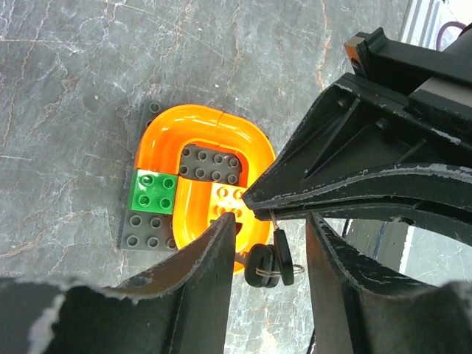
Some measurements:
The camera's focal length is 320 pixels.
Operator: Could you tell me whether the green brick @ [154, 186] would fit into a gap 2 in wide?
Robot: yes
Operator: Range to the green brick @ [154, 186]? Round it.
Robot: It's about 25 cm away.
